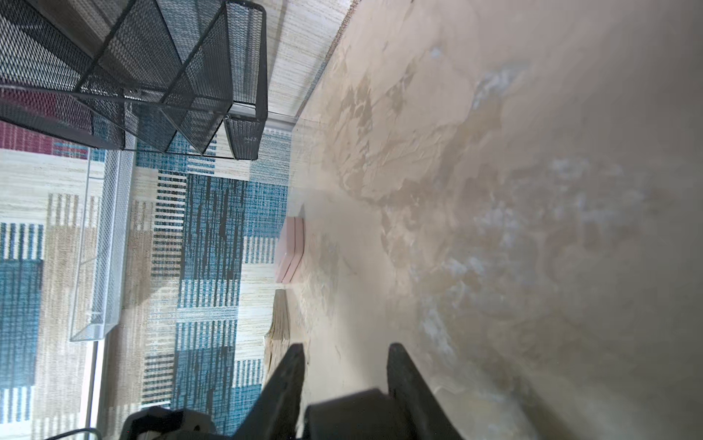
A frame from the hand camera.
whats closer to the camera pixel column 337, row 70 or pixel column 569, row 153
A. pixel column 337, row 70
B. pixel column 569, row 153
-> B.
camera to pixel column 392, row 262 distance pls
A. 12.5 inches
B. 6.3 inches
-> B.
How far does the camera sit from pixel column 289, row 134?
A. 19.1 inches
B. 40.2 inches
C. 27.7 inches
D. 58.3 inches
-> C.
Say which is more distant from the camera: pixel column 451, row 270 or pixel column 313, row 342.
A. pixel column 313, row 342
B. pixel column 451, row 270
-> A.
